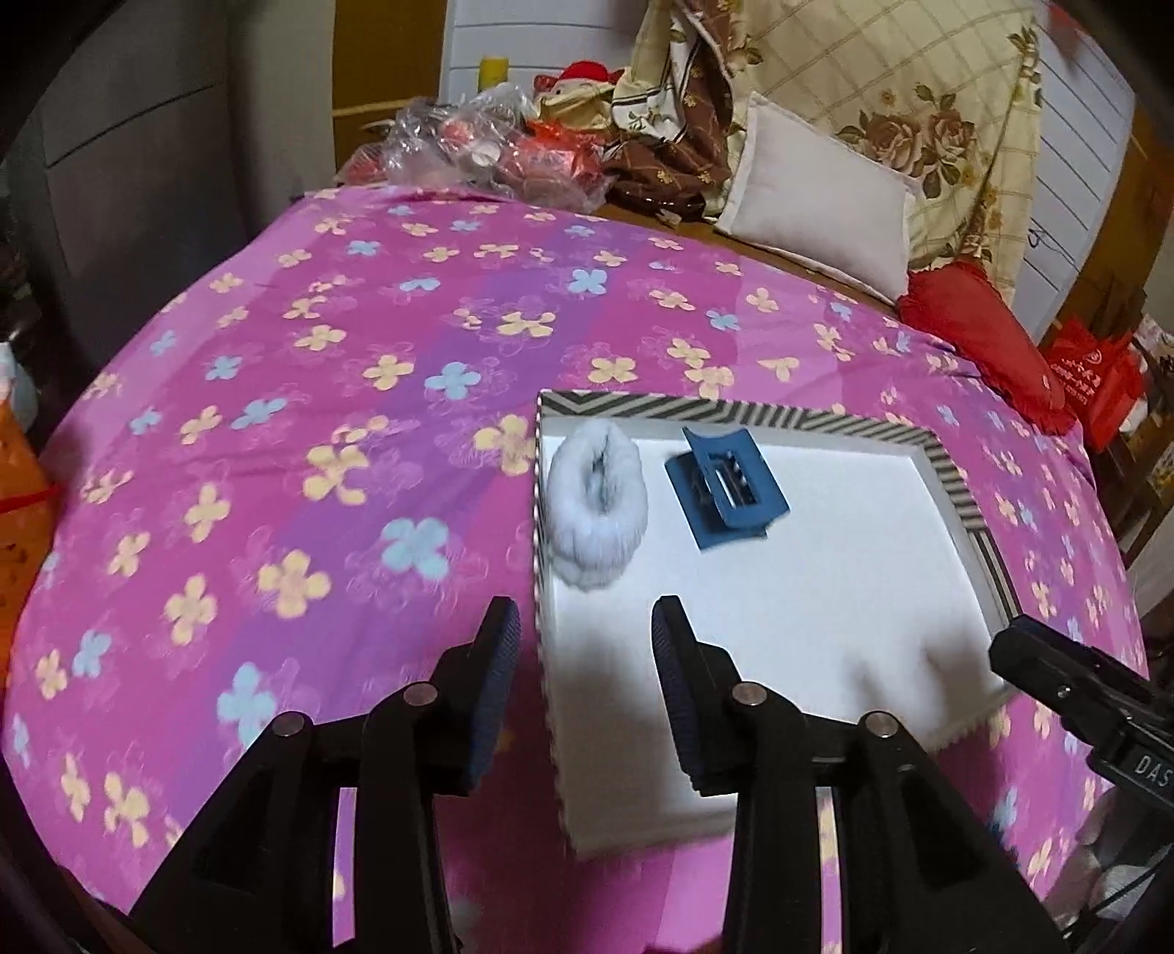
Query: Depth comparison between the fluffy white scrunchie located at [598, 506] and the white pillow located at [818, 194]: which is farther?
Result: The white pillow.
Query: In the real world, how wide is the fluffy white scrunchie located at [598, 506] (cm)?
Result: 4.5 cm.
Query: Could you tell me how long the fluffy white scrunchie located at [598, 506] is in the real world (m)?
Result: 0.086 m.
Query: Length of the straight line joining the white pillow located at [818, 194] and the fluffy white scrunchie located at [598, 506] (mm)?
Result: 825 mm.
